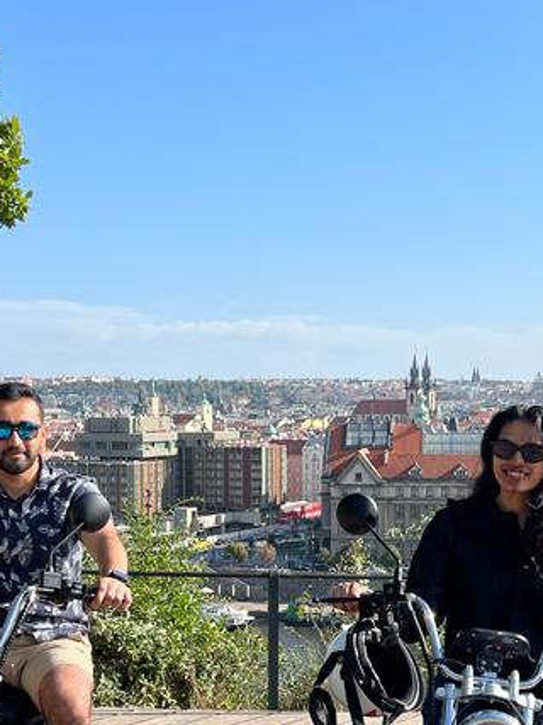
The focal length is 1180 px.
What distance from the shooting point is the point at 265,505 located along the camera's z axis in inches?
1565

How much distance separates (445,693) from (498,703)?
0.14 meters

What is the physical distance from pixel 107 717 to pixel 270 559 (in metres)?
1.25

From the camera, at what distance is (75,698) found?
3373 millimetres

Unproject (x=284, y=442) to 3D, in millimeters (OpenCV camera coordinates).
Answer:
(550, 3555, 51858)

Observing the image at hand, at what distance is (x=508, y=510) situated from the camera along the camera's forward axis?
356cm

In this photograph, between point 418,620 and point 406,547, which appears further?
point 406,547

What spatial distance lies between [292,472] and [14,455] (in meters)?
44.4

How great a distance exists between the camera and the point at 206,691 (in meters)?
7.45

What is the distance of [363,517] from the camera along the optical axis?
10.1 ft

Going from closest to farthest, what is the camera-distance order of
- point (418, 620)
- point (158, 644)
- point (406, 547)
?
point (418, 620), point (158, 644), point (406, 547)

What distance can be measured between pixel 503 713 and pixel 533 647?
746 mm

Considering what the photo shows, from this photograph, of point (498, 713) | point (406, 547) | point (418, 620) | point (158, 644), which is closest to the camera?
point (498, 713)

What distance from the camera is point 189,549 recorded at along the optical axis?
27.8 ft

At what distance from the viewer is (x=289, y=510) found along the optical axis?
29058 millimetres

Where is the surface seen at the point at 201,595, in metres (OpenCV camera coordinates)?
(-0.48, 1.57, 7.85)

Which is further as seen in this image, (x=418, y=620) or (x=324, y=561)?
(x=324, y=561)

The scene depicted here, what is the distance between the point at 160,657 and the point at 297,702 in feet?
3.28

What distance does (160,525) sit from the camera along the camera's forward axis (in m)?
8.57

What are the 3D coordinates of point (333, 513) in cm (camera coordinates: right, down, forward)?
(16, 40, 312)

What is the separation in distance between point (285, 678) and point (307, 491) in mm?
39794

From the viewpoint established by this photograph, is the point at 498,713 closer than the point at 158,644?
Yes

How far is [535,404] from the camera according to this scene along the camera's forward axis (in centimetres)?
347
